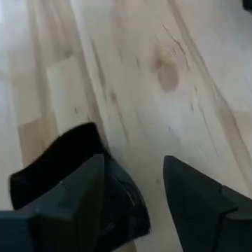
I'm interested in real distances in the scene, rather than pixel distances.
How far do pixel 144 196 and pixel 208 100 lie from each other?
89 mm

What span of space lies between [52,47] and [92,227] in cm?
20.5

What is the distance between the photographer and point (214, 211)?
0.209 feet

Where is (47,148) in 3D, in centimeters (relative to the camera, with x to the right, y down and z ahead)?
(-7.2, 2.1, 20.5)

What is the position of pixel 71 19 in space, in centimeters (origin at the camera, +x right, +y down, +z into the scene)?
(-5.7, -11.1, 23.4)

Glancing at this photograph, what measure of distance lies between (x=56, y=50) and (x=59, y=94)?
5.0cm

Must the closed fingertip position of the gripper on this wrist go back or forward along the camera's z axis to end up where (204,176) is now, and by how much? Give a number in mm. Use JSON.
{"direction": "back", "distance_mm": 26}

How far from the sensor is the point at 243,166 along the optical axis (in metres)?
0.16

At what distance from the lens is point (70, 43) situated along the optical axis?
0.747 feet

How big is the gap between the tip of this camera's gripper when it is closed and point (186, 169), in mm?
27

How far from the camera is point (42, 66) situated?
0.760ft

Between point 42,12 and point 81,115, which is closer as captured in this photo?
point 81,115

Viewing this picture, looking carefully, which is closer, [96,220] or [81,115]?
[96,220]

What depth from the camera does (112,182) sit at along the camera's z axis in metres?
0.17

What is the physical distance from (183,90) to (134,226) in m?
0.11

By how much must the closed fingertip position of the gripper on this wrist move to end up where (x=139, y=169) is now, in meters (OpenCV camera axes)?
(0.004, 0.015, 0.070)

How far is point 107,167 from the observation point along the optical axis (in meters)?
0.18

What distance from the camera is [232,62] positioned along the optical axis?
17.9cm

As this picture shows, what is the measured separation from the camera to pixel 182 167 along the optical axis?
9.2 cm

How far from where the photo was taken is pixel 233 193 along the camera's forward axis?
0.07m

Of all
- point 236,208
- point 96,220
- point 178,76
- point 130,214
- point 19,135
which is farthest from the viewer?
point 19,135

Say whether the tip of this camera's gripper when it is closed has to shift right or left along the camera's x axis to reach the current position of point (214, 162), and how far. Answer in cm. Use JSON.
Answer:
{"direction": "right", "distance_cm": 5.8}

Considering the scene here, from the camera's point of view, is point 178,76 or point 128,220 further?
point 178,76

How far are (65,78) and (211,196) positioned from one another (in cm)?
18.7

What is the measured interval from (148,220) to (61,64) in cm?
16.6

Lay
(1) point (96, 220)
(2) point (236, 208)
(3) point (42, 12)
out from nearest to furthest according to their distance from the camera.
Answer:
(2) point (236, 208) → (1) point (96, 220) → (3) point (42, 12)

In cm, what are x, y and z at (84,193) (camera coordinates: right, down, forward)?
(-1.2, 2.0, 6.6)
